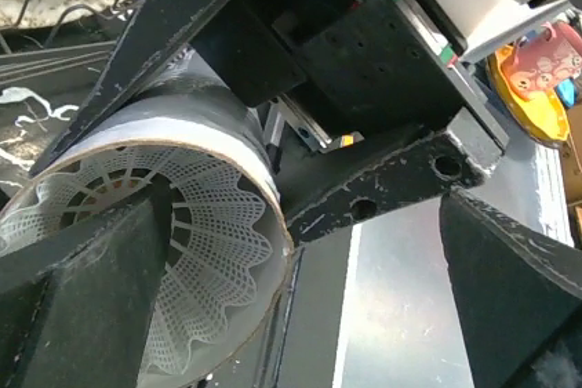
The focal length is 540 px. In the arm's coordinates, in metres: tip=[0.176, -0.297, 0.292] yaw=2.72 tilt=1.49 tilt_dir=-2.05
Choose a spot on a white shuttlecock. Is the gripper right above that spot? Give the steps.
White shuttlecock: at (224, 234)
Going straight down, the gripper lands at: (30, 358)
Gap right in the picture ~ -0.019 m (measured parallel to the ground, though from here the point appears right of the landing spot)
Gap up in the picture ~ -0.013 m (measured parallel to the ground, though from here the point appears above the landing spot)
Picture right, in the arm's axes = (cos(yaw), sin(yaw)) = (cos(2.72), sin(2.72)) = (-0.912, 0.409)
Picture up, in the arm's axes = (-sin(yaw), cos(yaw)) = (-0.409, -0.912)
Move = gap right * picture right + gap up * picture up = -0.019 * (-0.912, 0.409) + (-0.013) * (-0.409, -0.912) = (0.023, 0.004) m
Goal = tip + move = (0.176, -0.297) + (0.023, 0.004) = (0.199, -0.293) m
Distance to move = sqrt(0.023**2 + 0.004**2) = 0.023 m
Lined up (within 0.02 m)? 0.023 >= 0.02, so no
